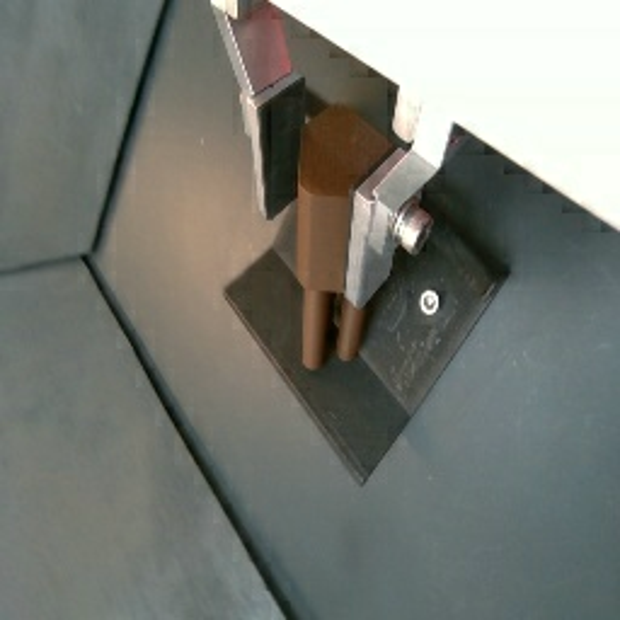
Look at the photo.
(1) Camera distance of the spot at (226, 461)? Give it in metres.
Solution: Roughly 0.299 metres from the viewpoint.
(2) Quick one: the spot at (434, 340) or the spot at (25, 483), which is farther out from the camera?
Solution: The spot at (25, 483), it's more distant.
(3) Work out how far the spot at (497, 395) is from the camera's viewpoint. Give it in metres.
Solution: Roughly 0.193 metres.
